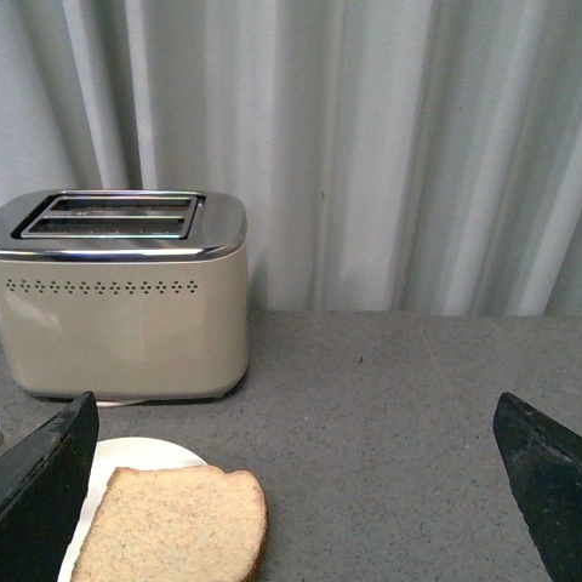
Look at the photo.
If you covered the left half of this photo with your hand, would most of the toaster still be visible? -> no
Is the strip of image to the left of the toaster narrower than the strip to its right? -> yes
